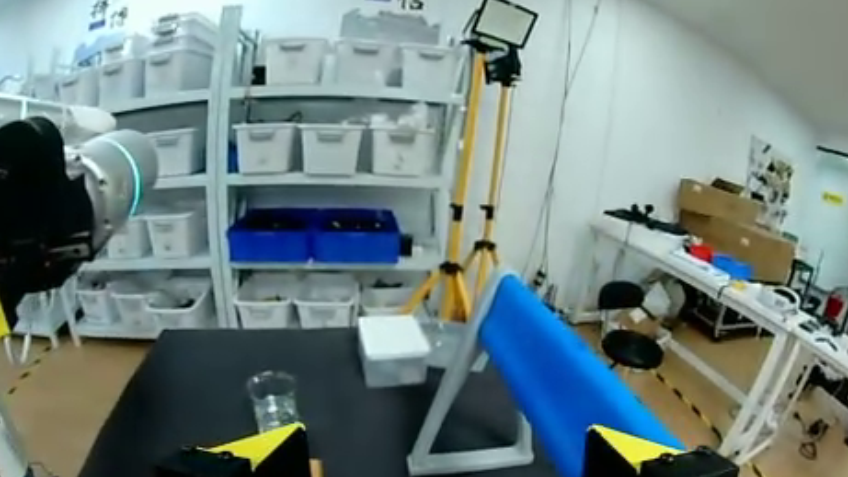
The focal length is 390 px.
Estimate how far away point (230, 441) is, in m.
0.444
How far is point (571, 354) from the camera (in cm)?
24.5
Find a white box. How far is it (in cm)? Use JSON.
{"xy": [394, 347], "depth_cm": 61.1}
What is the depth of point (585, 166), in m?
2.578
